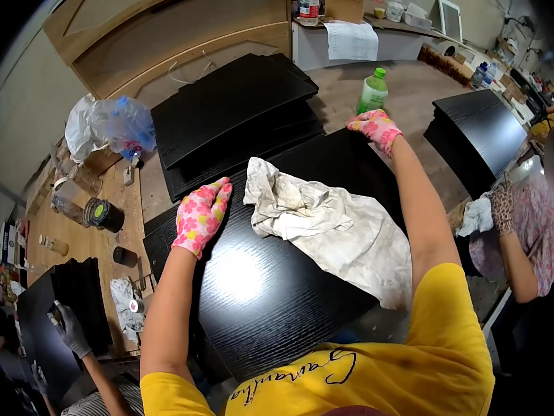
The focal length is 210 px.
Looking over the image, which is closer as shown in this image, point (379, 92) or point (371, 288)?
point (371, 288)

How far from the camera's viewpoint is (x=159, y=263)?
1.159 feet

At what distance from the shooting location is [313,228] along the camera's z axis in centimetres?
32.8

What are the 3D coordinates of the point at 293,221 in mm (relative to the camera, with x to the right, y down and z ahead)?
(25, 20, 333)

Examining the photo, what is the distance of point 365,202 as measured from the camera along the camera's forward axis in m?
0.31

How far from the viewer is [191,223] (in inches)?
12.42

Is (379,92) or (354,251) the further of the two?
(379,92)

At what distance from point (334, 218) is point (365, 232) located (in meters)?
0.06

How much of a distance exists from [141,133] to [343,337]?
0.91m

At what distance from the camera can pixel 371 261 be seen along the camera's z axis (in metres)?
0.31

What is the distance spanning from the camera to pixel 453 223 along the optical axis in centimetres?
48.8

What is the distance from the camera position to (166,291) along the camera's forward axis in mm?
267

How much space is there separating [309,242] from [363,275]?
0.10 metres

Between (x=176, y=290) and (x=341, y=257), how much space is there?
25.5 cm

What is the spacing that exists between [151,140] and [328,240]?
0.70 meters

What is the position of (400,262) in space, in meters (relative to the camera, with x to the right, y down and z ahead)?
(0.203, 0.089, 0.301)

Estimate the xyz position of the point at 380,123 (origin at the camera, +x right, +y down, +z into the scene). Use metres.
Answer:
(0.189, -0.158, 0.339)

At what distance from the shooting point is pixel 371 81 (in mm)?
540

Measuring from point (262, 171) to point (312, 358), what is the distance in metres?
0.30

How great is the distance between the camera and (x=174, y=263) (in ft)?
0.93
